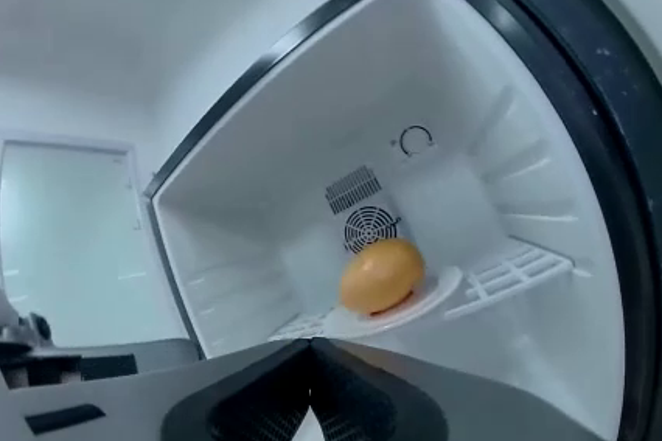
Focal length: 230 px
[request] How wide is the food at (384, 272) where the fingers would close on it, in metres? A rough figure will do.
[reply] Best guess: 0.06m.
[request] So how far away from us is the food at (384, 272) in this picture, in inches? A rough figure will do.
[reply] The camera is 8in from the food at (384, 272).
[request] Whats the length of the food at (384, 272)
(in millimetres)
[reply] It measures roughly 89mm.
